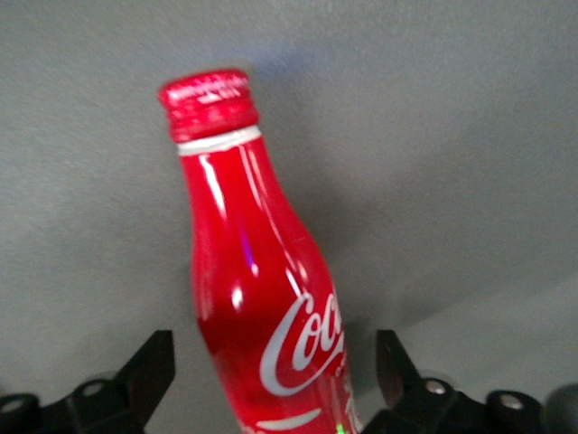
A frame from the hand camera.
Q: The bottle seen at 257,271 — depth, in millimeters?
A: The bottle seen at 257,271 lies at roughly 114 mm from the camera.
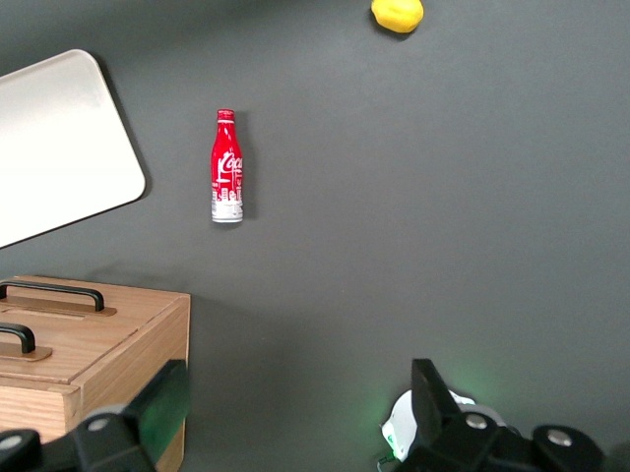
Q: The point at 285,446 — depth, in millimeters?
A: The point at 285,446 lies at roughly 729 mm from the camera.
